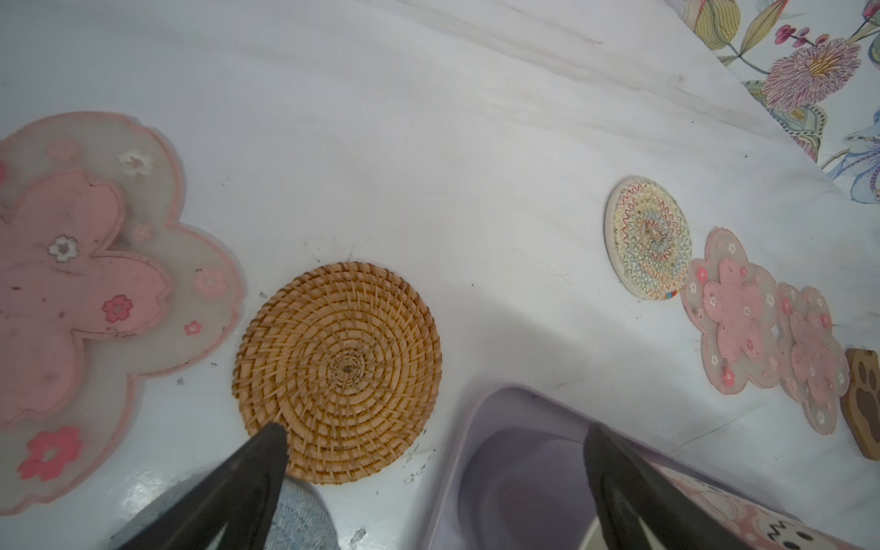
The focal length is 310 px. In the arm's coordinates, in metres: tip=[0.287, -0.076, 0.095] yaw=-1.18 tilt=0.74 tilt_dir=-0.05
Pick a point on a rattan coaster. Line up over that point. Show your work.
Rattan coaster: at (337, 361)
Spot straight below the gripper: (377, 394)
Gap right in the image ≈ -0.022 m
Gap up in the image ≈ 0.018 m
Image right, in the arm's axes = (cos(yaw), sin(yaw)) = (cos(-1.18), sin(-1.18)) = (0.381, -0.925)
Image up, in the arm's axes = (-sin(yaw), cos(yaw)) = (0.925, 0.381)
Move = gap right * image right + gap up * image up = -0.022 * (0.381, -0.925) + 0.018 * (0.925, 0.381) = (0.008, 0.027) m
Target = tip + move = (0.287, -0.076) + (0.008, 0.027) = (0.295, -0.049) m
Distance to move = sqrt(0.008^2 + 0.027^2) = 0.028 m
Lined up before the move (within 0.02 m)? 0.028 >= 0.02, so no
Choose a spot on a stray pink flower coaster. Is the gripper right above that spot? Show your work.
Stray pink flower coaster: at (120, 302)
Spot straight below the gripper: (377, 394)
Gap right in the image ≈ -0.118 m
Gap up in the image ≈ 0.045 m
Image right, in the arm's axes = (cos(yaw), sin(yaw)) = (cos(-1.18), sin(-1.18)) = (0.381, -0.925)
Image up, in the arm's axes = (-sin(yaw), cos(yaw)) = (0.925, 0.381)
Move = gap right * image right + gap up * image up = -0.118 * (0.381, -0.925) + 0.045 * (0.925, 0.381) = (-0.003, 0.126) m
Target = tip + move = (0.287, -0.076) + (-0.003, 0.126) = (0.284, 0.050) m
Distance to move = sqrt((-0.003)^2 + 0.126^2) = 0.126 m
Lined up (within 0.02 m)? 0.126 >= 0.02, so no
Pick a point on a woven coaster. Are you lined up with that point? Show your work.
Woven coaster: at (646, 226)
Spot straight below the gripper: (377, 394)
Gap right in the image ≈ 0.238 m
Gap up in the image ≈ 0.117 m
Image right, in the arm's axes = (cos(yaw), sin(yaw)) = (cos(-1.18), sin(-1.18)) = (0.381, -0.925)
Image up, in the arm's axes = (-sin(yaw), cos(yaw)) = (0.925, 0.381)
Move = gap right * image right + gap up * image up = 0.238 * (0.381, -0.925) + 0.117 * (0.925, 0.381) = (0.199, -0.176) m
Target = tip + move = (0.287, -0.076) + (0.199, -0.176) = (0.486, -0.252) m
Distance to move = sqrt(0.199^2 + (-0.176)^2) = 0.266 m
Lined up (within 0.02 m)? 0.266 >= 0.02, so no
